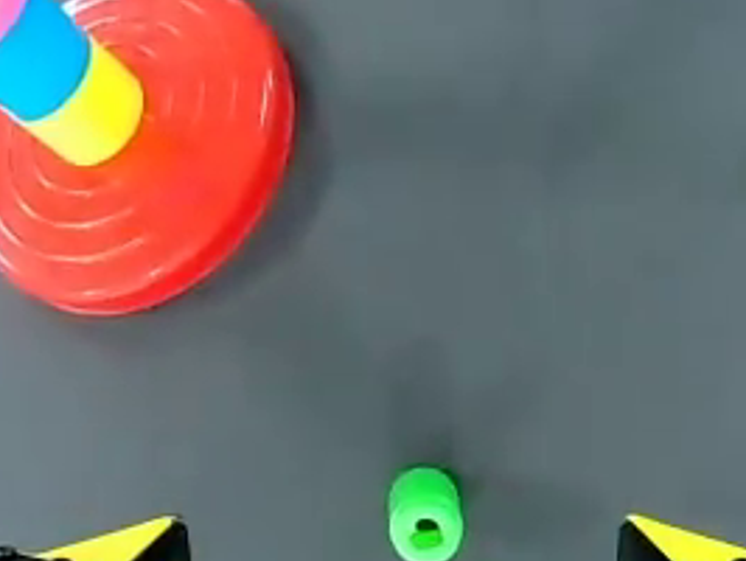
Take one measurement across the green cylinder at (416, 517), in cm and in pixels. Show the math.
Physical span ≈ 2.5 cm
Edges: (388, 517), (464, 517)
Span in pixels = 464 - 388 = 76 px
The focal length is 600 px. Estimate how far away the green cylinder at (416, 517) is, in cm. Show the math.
Depth = focal length · physical span / span in pixels = 600 · 2.5 / 76 = 19.7 cm
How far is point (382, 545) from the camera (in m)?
0.238
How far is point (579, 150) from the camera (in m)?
0.252
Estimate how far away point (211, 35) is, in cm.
23.4
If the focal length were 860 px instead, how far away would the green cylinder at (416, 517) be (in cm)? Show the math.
Depth = focal length · physical span / span in pixels = 860 · 2.5 / 76 = 28.3 cm
